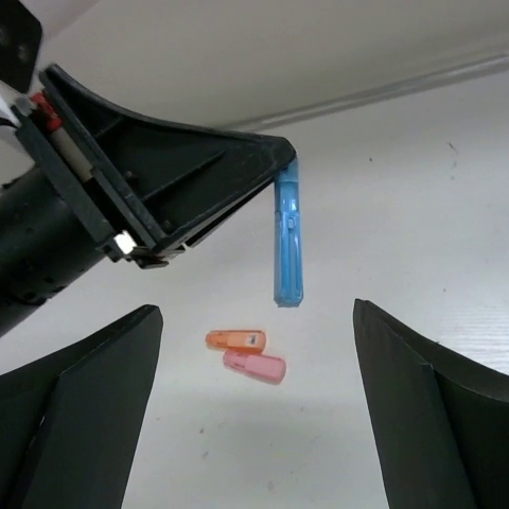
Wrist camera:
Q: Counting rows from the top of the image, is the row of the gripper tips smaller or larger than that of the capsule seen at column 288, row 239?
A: Larger
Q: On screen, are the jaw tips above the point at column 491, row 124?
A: No
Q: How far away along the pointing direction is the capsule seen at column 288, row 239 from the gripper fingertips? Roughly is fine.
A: Around 0.06 m
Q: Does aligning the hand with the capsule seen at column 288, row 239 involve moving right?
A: Yes
